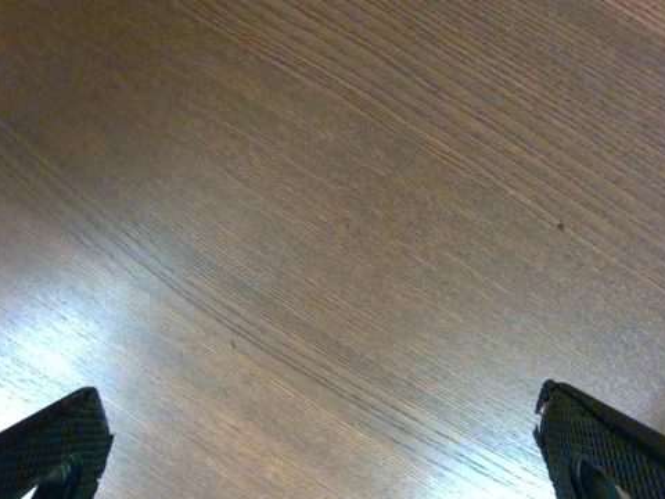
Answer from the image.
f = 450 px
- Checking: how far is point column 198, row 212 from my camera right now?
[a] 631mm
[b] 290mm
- [b]
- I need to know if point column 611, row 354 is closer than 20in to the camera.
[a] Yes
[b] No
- [a]
